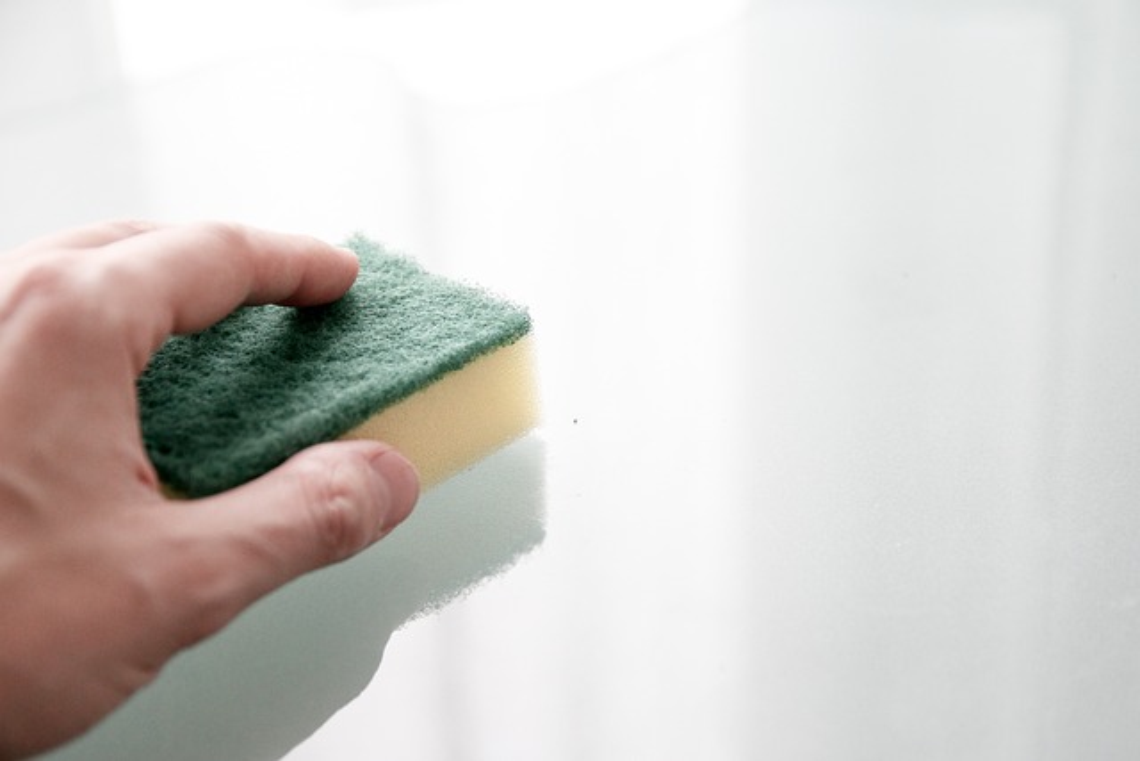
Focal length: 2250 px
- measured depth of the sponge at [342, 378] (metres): 0.503
